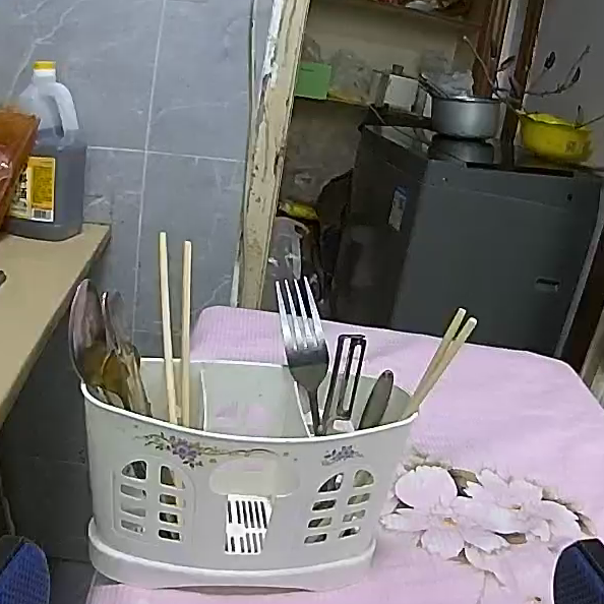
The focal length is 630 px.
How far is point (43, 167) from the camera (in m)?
0.764
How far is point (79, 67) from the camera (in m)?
0.793
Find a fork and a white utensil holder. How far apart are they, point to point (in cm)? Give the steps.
Fork: pixel (298, 329), depth ≈ 37.2 cm
White utensil holder: pixel (247, 499), depth ≈ 33.1 cm
Offset in the image plane ≈ 9.7 cm
Depth offset = 37.2 − 33.1 = 4.1 cm
Straight-line distance = √(offset in the image plane² + depth offset²) = √(9.7² + 4.1²) = 10.5 cm
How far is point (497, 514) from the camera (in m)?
0.475
